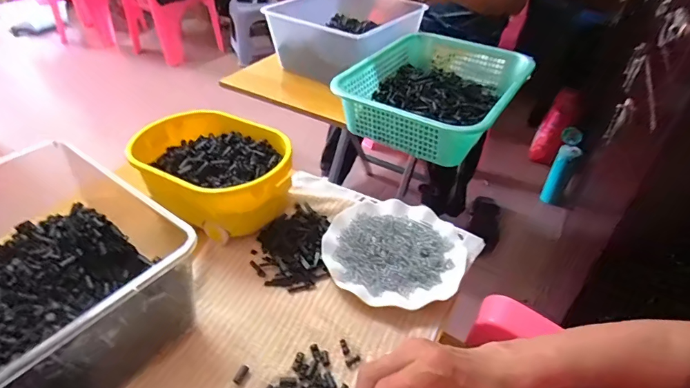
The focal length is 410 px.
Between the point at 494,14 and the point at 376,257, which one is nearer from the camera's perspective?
the point at 376,257

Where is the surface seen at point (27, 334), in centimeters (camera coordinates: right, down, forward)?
(-29.9, 13.2, 38.9)

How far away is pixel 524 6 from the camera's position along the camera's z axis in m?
1.322

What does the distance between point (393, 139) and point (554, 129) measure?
3.564 feet

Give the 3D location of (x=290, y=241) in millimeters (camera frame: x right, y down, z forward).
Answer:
(-73, 63, 554)

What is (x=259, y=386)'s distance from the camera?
42.4 cm

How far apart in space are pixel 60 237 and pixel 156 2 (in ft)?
6.761

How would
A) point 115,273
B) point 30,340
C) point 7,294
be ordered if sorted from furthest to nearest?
point 115,273 > point 7,294 > point 30,340

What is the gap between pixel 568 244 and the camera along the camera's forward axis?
1.282 meters

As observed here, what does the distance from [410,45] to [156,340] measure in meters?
0.812

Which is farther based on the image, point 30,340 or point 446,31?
point 446,31

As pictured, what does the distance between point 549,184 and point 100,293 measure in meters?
1.373

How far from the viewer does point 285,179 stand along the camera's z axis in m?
0.546

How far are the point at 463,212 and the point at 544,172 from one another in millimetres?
548

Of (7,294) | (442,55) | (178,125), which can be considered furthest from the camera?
(442,55)

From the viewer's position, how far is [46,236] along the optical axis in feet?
1.652

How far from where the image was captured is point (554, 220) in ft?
4.521

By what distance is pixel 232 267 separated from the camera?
54.7cm

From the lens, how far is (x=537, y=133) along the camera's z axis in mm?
1679

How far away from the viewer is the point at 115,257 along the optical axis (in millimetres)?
498

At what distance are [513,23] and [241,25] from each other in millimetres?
1496

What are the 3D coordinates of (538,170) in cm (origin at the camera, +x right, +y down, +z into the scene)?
(76.9, -9.5, 164.4)

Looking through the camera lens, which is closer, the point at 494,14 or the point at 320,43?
the point at 320,43
